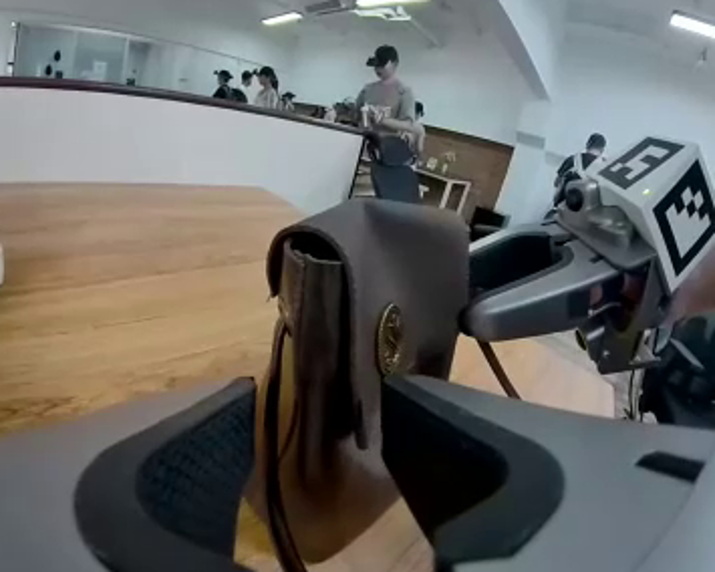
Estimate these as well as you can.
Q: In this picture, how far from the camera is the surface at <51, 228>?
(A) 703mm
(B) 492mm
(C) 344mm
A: (C) 344mm
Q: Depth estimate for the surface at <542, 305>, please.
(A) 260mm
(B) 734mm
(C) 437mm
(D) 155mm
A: (D) 155mm
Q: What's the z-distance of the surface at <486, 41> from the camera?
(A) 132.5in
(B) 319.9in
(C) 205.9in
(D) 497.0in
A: (A) 132.5in
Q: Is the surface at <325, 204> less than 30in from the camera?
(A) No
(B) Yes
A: (A) No
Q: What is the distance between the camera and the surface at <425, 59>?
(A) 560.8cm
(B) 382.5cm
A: (B) 382.5cm
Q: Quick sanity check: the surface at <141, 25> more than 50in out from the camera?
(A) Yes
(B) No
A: (A) Yes
